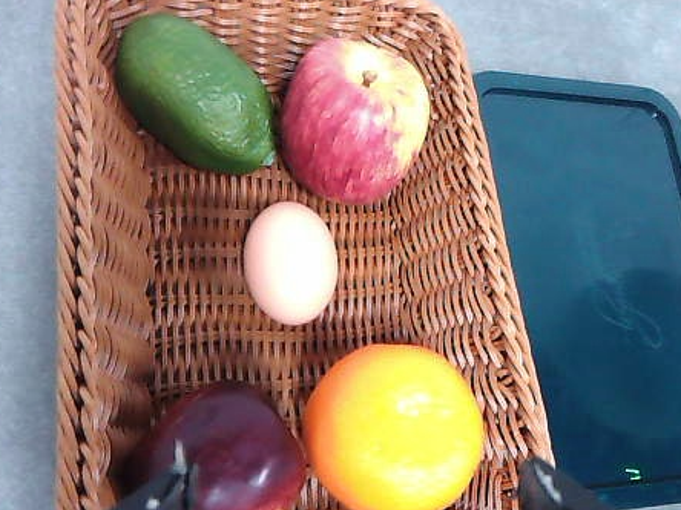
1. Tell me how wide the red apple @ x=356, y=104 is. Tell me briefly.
Approximately 7 cm.
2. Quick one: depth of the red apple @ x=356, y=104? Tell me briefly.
About 31 cm from the camera.
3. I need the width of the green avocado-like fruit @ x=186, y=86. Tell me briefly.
Looks like 5 cm.
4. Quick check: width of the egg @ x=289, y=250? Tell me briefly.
About 4 cm, judging by the image.
